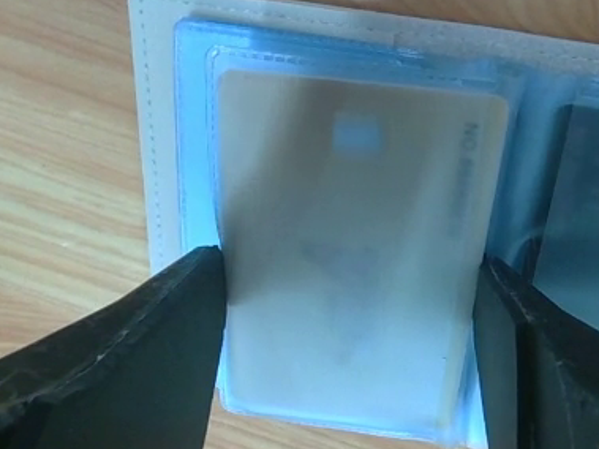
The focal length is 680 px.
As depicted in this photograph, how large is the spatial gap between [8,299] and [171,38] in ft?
0.34

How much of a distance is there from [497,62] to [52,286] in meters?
0.14

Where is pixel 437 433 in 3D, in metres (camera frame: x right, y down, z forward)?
(0.033, 0.050, 0.162)

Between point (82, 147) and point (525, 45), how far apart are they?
0.11 metres

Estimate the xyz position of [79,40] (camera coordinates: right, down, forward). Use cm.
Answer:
(-5.0, -4.3, 16.0)

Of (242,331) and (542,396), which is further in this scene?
(242,331)

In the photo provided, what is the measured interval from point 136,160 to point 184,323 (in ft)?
0.21

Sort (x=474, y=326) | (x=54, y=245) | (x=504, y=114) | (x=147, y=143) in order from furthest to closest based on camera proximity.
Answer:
(x=54, y=245), (x=147, y=143), (x=474, y=326), (x=504, y=114)

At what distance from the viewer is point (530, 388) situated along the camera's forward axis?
0.294ft

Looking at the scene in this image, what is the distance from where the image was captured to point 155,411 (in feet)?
0.34

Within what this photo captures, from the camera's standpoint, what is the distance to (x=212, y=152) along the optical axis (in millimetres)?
153

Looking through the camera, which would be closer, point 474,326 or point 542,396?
point 542,396

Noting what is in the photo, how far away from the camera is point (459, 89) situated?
12.2 cm

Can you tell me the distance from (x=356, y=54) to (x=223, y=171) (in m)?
0.04

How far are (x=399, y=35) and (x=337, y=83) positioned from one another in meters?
0.02

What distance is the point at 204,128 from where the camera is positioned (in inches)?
6.05

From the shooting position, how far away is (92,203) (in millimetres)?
182

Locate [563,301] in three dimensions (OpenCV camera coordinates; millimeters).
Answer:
(55, 16, 136)

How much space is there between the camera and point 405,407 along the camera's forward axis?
6.27 inches

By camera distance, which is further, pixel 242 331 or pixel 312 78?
pixel 242 331

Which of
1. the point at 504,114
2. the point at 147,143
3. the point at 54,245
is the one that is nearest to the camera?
the point at 504,114

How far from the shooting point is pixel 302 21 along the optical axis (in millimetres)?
136

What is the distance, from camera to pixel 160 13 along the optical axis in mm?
148
